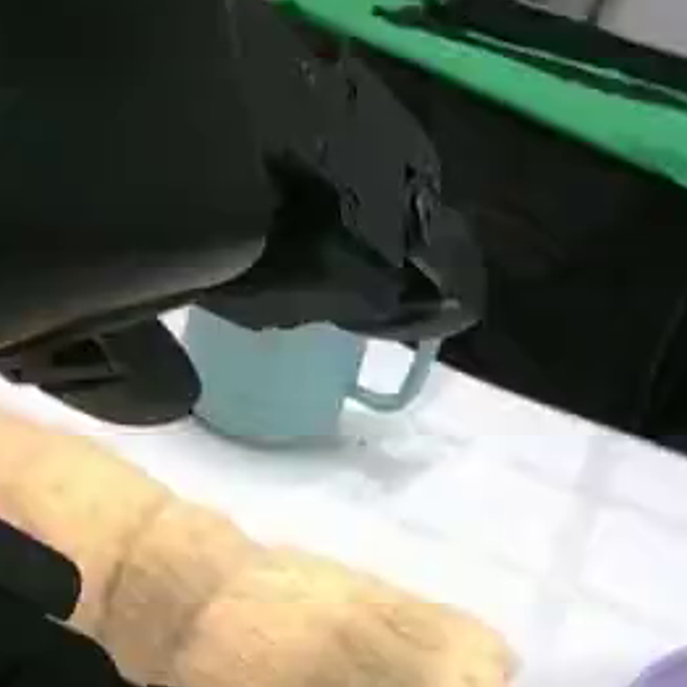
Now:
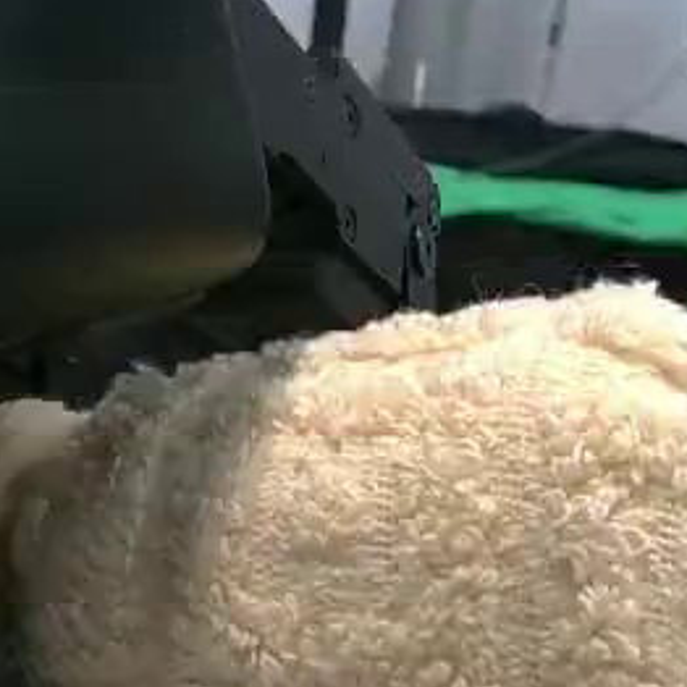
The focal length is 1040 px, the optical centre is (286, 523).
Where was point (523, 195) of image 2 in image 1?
out of view
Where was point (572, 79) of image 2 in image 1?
out of view
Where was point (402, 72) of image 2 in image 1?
out of view
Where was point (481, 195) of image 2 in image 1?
out of view
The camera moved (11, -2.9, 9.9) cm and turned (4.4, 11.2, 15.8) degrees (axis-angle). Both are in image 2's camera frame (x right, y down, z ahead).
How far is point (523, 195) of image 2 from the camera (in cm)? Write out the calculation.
Same point in image 1: out of view, so can't triangulate
Depth by eye ≈ 78.2 cm
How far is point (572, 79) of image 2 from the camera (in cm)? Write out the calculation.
Same point in image 1: out of view, so can't triangulate
Depth by eye ≈ 169.0 cm
